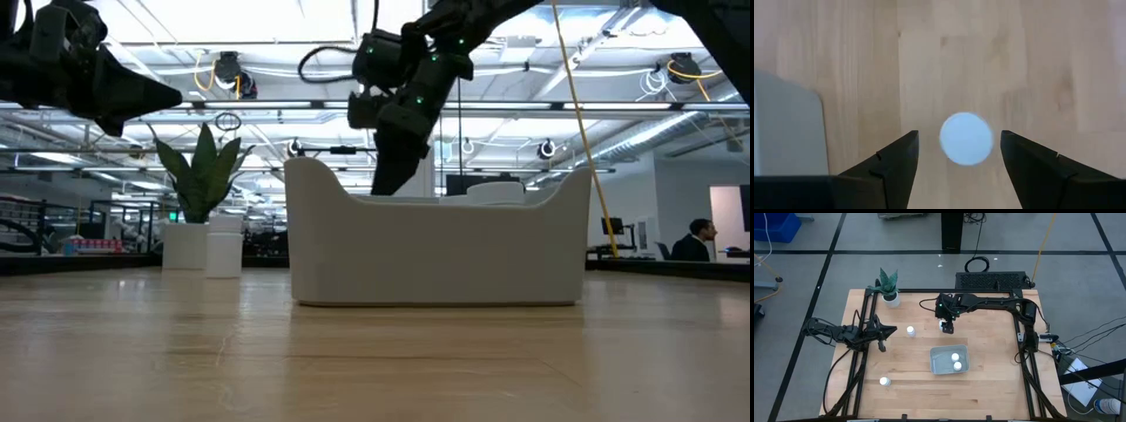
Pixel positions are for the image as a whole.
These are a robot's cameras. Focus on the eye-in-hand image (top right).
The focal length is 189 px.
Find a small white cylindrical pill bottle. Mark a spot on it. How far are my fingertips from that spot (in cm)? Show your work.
Where the fingertips would meet: pixel (959, 137), depth ≈ 10.9 cm
Small white cylindrical pill bottle: pixel (966, 138), depth ≈ 12.8 cm
Forward = object depth - fingertip depth = 12.8 - 10.9 = 1.9 cm
Right of the fingertips ≈ 0.7 cm
Down from the fingertips ≈ 0.4 cm
Distance = √(forward² + right² + down²) = √(1.9² + 0.7² + 0.4²) = 2.1 cm
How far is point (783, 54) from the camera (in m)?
0.211
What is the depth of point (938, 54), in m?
0.205
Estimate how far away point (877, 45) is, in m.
0.208
